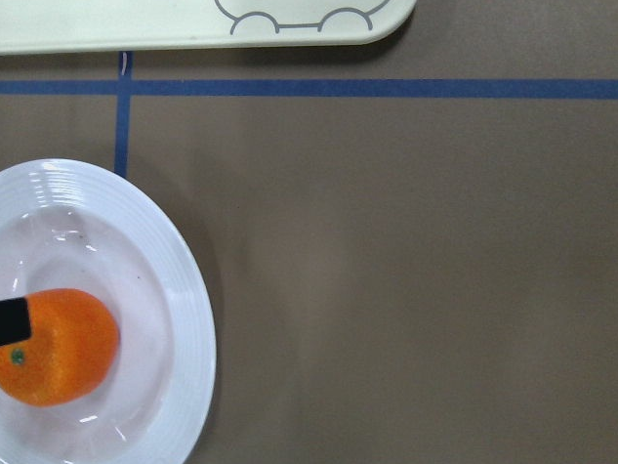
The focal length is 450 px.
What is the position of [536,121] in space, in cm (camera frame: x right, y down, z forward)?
(12.1, -5.9, 24.0)

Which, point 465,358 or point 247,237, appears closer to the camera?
point 465,358

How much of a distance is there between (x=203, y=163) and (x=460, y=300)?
177 mm

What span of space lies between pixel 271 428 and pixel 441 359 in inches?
4.50

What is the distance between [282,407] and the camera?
28.2 centimetres

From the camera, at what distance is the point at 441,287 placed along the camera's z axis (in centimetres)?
25.5

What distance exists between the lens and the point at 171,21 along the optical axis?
290 mm

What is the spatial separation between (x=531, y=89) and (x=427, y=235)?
95 mm

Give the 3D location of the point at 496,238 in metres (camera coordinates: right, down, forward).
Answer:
(0.103, 0.004, 0.247)

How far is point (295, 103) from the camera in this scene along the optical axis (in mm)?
273

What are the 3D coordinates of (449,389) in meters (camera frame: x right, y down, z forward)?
(0.080, 0.089, 0.256)

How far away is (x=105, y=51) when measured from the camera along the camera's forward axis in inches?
12.03

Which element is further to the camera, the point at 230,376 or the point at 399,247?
the point at 230,376

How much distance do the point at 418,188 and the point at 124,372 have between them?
8.75 inches

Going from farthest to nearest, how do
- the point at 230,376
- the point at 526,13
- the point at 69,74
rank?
the point at 69,74 → the point at 230,376 → the point at 526,13

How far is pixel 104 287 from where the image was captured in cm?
30.3

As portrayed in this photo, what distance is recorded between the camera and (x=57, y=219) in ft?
0.967

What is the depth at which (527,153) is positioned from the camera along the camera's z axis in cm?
24.1

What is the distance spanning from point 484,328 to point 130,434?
8.81 inches

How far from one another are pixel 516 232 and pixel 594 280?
0.148ft

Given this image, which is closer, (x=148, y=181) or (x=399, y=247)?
(x=399, y=247)

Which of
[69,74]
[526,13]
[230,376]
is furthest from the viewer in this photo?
[69,74]

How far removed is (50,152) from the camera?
1.053 feet
